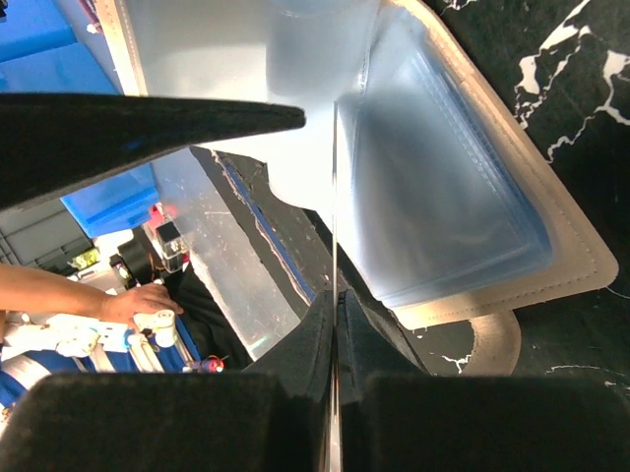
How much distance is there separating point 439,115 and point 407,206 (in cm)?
3.7

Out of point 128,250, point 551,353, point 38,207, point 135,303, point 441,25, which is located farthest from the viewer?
point 38,207

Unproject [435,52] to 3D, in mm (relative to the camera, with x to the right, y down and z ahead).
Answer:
(29, -44, 101)

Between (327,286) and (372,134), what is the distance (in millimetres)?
144

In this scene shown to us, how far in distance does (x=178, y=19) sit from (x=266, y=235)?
190mm

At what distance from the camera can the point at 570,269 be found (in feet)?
0.33

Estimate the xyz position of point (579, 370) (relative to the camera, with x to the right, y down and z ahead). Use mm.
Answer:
(76, 39, 117)

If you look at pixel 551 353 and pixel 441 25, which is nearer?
pixel 441 25

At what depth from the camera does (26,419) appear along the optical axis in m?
0.03

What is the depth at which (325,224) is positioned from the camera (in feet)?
0.74

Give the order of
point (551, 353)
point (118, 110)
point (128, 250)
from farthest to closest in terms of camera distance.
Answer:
1. point (128, 250)
2. point (551, 353)
3. point (118, 110)

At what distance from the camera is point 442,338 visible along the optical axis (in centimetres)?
17.4

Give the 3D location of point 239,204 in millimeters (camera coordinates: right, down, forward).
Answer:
(-54, -23, 314)

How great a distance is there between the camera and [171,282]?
96.0cm

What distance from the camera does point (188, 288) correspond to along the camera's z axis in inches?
37.50

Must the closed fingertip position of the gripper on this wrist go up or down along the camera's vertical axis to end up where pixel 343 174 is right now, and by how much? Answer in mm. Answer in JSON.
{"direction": "up", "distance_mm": 43}

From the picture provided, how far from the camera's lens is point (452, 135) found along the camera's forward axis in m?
0.11

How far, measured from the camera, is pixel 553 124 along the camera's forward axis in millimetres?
89

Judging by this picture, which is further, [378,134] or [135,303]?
[135,303]

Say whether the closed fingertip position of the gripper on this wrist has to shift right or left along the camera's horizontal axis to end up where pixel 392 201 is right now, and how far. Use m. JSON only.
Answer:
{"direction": "right", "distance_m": 0.019}

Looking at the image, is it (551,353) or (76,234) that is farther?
(76,234)

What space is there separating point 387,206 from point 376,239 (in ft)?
0.07

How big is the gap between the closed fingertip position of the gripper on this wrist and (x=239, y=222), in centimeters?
20.6

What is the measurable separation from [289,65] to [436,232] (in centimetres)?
6.7

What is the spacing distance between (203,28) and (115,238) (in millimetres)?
980

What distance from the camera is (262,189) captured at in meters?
0.27

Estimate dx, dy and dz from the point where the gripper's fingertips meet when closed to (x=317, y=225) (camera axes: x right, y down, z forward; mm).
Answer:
(-6, -26, 86)
